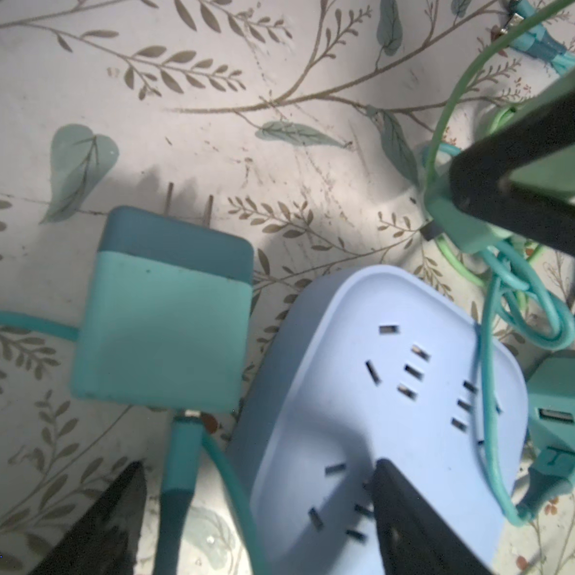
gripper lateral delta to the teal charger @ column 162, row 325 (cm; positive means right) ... -2
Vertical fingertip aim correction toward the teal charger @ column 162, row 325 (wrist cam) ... up
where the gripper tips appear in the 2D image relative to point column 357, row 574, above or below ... above
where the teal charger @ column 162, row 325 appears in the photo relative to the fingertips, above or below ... above
